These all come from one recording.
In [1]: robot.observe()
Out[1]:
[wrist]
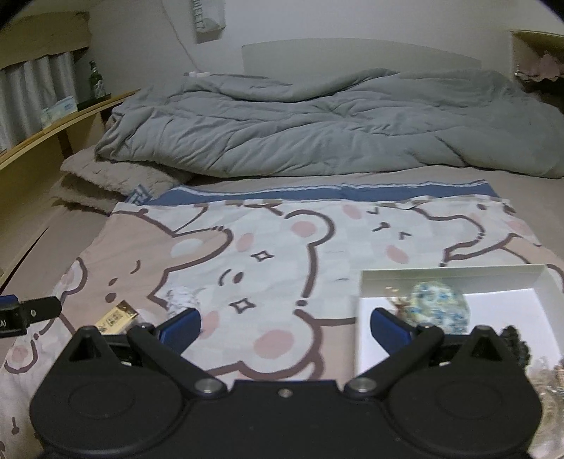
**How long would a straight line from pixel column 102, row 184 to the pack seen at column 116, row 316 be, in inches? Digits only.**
18.7

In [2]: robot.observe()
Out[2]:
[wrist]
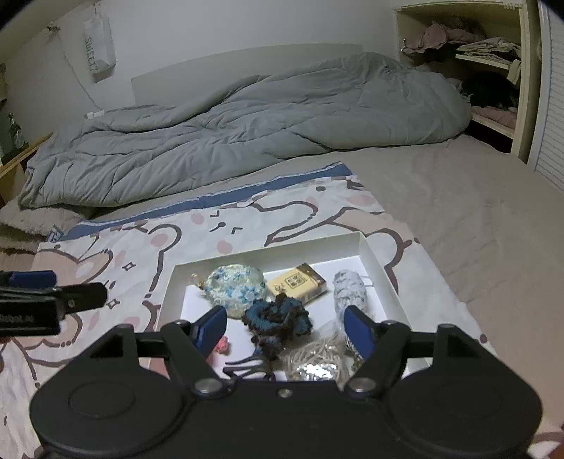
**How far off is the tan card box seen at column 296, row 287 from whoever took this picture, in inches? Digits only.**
14.5

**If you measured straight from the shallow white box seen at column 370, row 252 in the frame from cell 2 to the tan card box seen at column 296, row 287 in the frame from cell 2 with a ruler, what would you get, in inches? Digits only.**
4.8

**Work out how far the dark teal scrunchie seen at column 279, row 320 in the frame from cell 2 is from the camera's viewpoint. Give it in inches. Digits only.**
11.5

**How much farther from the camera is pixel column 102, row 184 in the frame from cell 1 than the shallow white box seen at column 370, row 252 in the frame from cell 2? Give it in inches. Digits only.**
8.3

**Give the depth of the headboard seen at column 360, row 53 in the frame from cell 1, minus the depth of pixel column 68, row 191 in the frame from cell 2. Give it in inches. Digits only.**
10.1

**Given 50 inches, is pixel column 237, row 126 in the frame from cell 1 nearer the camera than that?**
yes

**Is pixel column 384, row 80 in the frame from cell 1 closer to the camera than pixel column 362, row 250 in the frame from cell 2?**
no

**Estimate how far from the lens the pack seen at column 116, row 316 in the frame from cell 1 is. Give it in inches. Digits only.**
12.6

